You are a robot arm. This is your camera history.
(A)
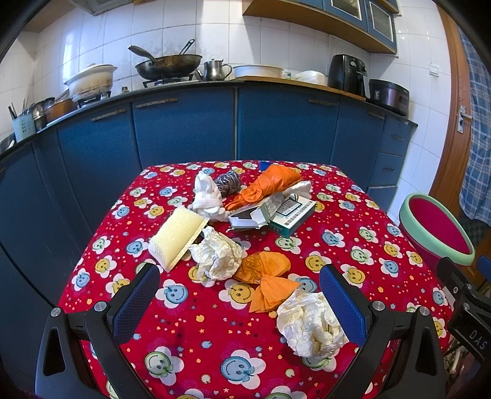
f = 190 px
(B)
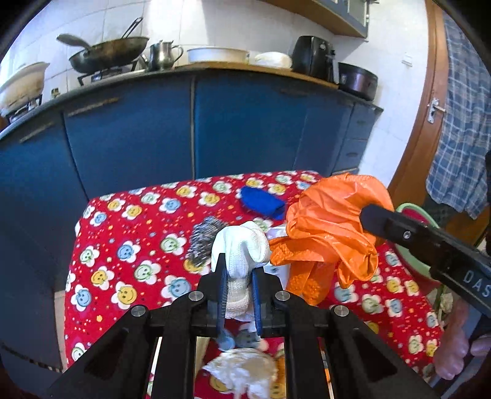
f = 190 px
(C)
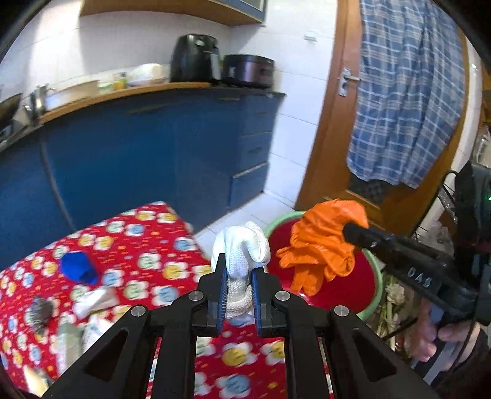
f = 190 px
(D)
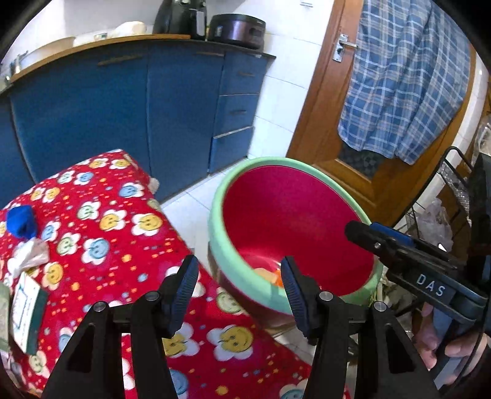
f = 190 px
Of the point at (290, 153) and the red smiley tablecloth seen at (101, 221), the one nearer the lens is the red smiley tablecloth seen at (101, 221).
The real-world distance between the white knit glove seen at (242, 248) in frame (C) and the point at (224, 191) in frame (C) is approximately 100.5 cm.
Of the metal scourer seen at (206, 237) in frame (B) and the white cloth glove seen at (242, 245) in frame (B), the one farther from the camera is the metal scourer.
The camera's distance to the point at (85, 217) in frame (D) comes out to 19.3 cm.
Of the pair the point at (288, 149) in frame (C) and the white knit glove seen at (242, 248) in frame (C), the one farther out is the point at (288, 149) in frame (C).
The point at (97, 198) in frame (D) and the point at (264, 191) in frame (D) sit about 27.1 cm from each other.
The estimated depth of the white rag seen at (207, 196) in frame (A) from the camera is 28.4 cm.
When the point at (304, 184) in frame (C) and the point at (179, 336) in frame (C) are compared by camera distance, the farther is the point at (304, 184) in frame (C).
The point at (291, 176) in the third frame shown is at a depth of 129.3 cm.
